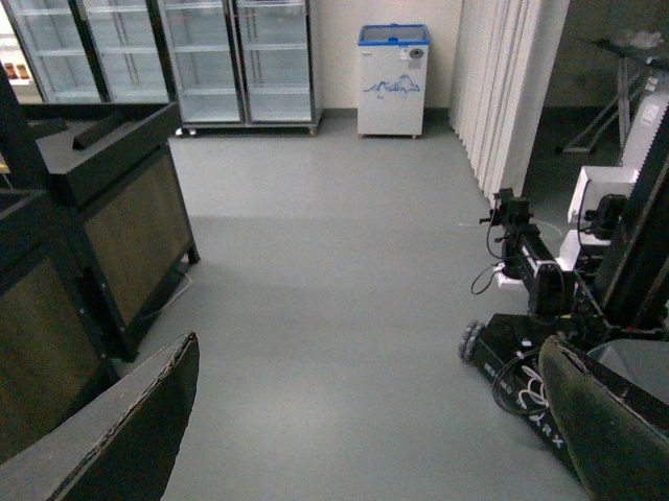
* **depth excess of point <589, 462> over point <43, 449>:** 2 cm.
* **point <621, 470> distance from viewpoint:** 8 cm.
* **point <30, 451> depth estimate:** 6 cm.
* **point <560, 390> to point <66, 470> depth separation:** 3 cm.
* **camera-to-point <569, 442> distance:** 9 cm.
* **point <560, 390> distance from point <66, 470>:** 10 cm.
